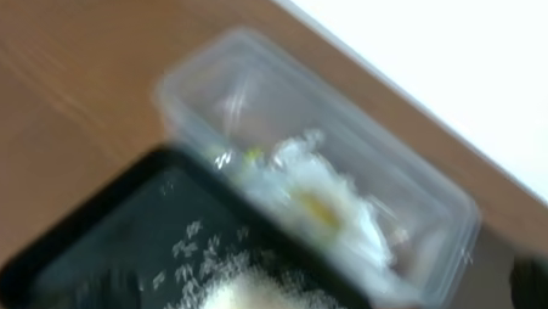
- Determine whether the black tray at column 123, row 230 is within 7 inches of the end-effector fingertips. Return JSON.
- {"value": false}
